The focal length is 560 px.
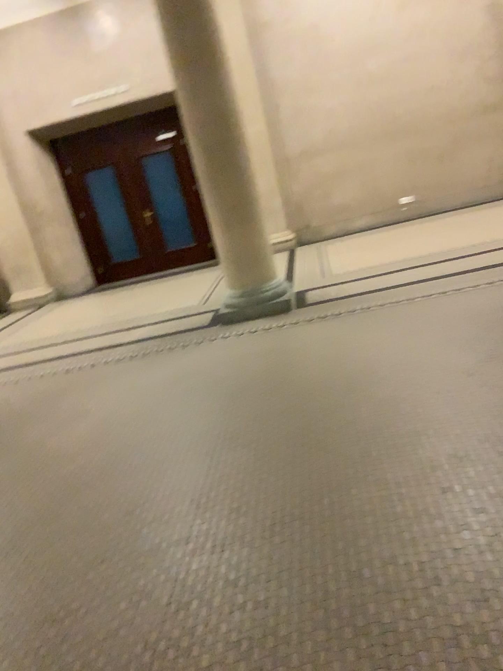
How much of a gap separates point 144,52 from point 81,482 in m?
3.80

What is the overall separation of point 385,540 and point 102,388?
3088 mm

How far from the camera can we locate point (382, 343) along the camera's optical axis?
12.7 feet

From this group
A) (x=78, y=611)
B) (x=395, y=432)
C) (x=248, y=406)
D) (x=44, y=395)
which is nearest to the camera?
(x=78, y=611)

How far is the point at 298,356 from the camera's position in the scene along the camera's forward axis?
4.08m

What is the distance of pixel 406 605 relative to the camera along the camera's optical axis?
169cm

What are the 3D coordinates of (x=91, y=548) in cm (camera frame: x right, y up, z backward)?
(-68, -95, -240)

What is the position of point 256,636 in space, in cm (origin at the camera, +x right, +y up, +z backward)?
(2, -95, -172)

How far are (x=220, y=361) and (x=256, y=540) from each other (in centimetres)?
233

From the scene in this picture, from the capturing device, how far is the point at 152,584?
2076 mm

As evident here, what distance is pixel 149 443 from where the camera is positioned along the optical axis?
3289mm

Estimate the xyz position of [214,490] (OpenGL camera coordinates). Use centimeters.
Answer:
(-17, -76, -260)

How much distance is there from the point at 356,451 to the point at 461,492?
22.7 inches

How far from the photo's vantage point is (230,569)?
6.72ft

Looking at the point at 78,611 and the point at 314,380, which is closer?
the point at 78,611

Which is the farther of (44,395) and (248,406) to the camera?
(44,395)

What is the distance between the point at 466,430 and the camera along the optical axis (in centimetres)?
255

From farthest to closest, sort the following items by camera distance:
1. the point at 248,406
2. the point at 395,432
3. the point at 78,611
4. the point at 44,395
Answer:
the point at 44,395 > the point at 248,406 > the point at 395,432 > the point at 78,611

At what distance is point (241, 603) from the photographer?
187cm

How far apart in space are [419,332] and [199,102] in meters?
2.82

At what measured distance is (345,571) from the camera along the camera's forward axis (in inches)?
74.2

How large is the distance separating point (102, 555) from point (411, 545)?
1257 mm
